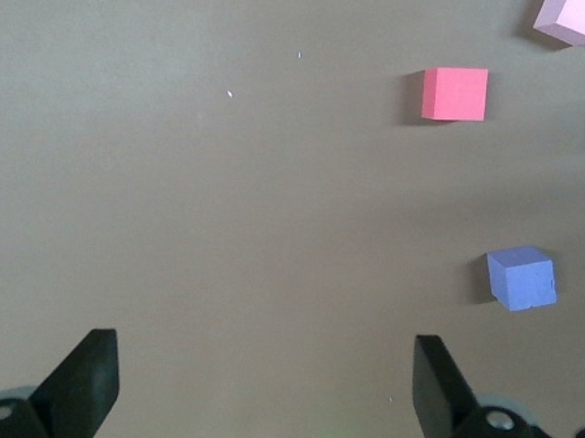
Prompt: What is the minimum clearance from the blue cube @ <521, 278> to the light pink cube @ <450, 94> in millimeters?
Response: 183 millimeters

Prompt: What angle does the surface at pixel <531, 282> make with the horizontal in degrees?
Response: 1 deg

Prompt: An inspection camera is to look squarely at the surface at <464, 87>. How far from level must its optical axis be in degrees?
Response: 89 deg

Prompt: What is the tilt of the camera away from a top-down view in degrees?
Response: 15 deg

